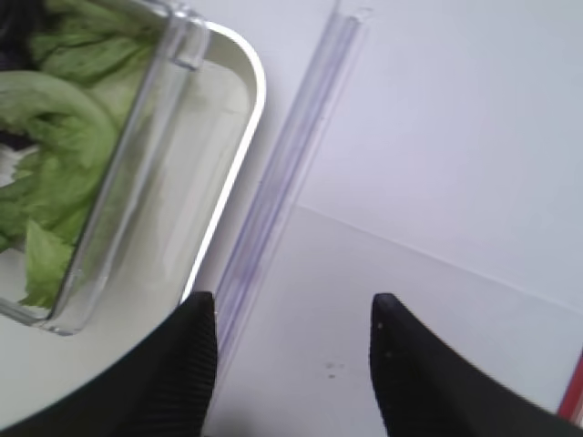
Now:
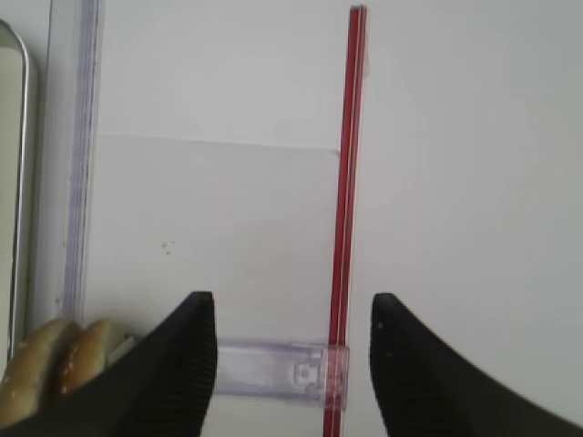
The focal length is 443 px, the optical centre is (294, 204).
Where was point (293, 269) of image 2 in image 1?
out of view
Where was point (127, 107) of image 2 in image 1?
[344, 185]
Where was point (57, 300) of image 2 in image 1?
hidden
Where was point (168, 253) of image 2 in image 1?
[334, 376]
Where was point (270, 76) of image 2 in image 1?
[539, 201]
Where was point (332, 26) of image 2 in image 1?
out of view
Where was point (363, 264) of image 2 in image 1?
out of view
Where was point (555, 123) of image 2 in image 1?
out of view
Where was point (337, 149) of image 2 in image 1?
out of view
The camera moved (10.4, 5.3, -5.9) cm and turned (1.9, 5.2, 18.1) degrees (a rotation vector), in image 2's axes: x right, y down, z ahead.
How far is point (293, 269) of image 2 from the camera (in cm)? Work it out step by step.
Match in image 1: out of view, so can't triangulate
Depth by eye ≈ 27.6 cm
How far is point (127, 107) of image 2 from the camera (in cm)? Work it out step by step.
Match in image 1: (344, 185)
Lens distortion: small
Without the rotation = (344, 185) rotated by (-1.9, -5.2, -18.1) degrees = (298, 191)
Disparity in x = 298 − 127 = 171 px
Pixels from centre = 298 − 294 = 4 px
Depth = (focal length × move right − pixels from centre × move ahead) ÷ disparity = (443 × 10.4 − 4 × (-5.9)) ÷ 171 = (4607.2 − (-23.6)) ÷ 171 = 4630.8 ÷ 171 = 27.1 cm
